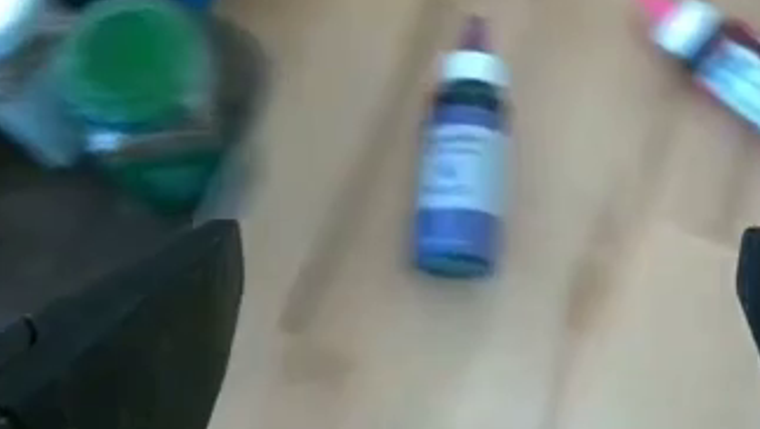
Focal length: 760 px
Please check if the purple bottle at (462,170)'s width goes beyond 2 centimeters.
Answer:
yes
Can you tell how far the small red-capped bottle at (735,64) is from the camera? Tell me briefly.
Answer:
Looks like 35.3 centimeters.
